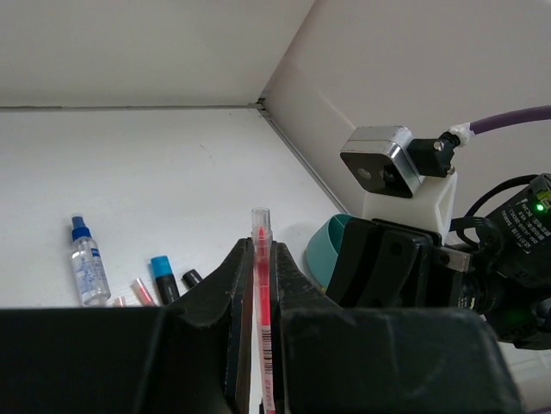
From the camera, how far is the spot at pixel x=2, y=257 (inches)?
16.0

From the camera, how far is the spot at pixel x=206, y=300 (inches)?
3.2

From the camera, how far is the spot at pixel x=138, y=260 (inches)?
19.4

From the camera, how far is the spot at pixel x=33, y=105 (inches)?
22.7

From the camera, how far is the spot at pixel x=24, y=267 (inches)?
16.2

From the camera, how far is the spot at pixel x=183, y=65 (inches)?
27.5

